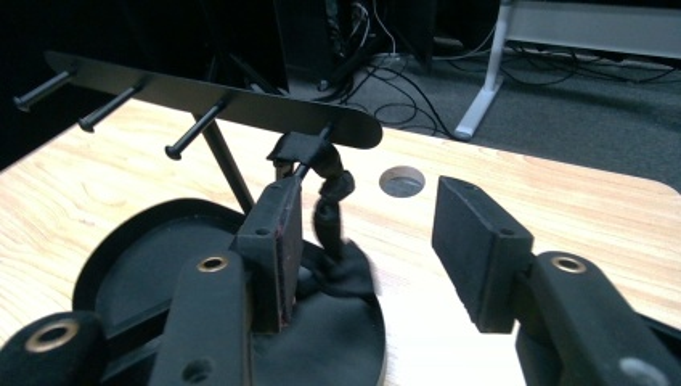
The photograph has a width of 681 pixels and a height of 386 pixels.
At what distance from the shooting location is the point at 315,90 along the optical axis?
1.72 metres

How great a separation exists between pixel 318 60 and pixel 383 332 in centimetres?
153.4

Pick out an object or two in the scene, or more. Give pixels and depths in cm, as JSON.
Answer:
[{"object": "strap", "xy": [331, 197], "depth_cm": 17.1}]

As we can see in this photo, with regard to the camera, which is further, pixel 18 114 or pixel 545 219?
pixel 18 114

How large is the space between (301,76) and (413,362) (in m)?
1.63

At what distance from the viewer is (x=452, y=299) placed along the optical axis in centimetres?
28.4

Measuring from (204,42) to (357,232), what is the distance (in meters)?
1.48

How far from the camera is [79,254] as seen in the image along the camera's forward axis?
1.229 feet

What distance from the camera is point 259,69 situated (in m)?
1.59

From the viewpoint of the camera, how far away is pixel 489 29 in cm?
167.9

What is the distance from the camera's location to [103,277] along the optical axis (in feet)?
1.13

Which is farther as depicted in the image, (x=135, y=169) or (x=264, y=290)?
(x=135, y=169)

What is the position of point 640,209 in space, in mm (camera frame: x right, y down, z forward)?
(275, 16, 317)

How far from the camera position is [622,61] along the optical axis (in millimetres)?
1562

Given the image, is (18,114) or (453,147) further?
(18,114)

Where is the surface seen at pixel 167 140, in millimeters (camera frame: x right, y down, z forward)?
(-248, -75, 502)

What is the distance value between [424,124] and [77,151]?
124.0 centimetres

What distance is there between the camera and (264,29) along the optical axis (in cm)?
146.8
